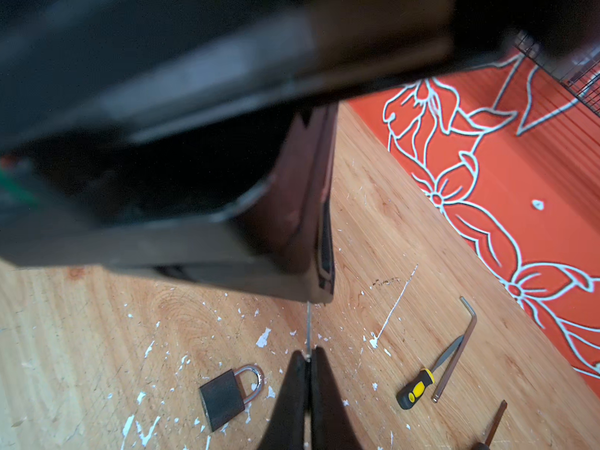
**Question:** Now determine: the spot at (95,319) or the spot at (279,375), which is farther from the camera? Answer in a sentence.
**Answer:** The more distant is the spot at (279,375).

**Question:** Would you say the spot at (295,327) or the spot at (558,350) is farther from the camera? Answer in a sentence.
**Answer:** The spot at (558,350) is further away.

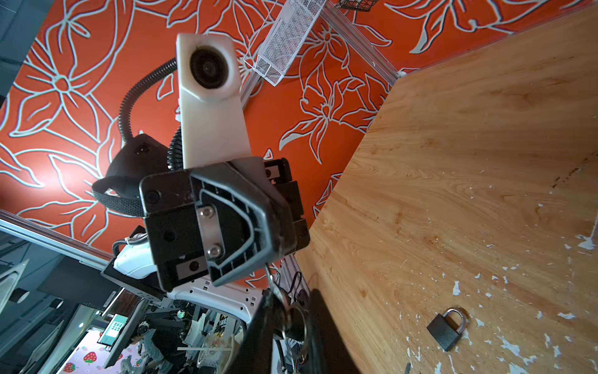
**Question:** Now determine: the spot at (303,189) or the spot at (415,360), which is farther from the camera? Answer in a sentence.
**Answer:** The more distant is the spot at (303,189).

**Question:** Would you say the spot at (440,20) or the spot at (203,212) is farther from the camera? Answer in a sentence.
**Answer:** The spot at (440,20) is further away.

